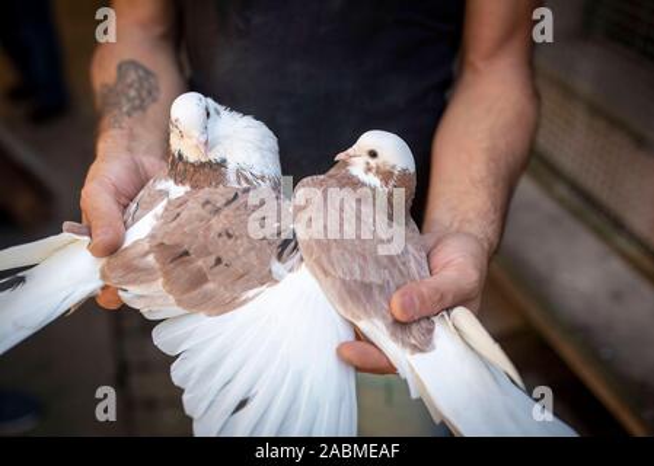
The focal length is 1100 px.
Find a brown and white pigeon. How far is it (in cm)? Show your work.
Location: (382, 271)
Opposite edges: (327, 175), (501, 434)
Span in the image = √((501 − 327)² + (434 − 175)²) = 312 px
Actual span ≈ 25.0 cm
Depth = focal length × actual span ÷ span in the image = 1100 × 25.0 ÷ 312 = 88.1 cm
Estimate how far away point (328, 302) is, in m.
0.880
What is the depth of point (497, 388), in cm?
85.0
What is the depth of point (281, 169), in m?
0.915
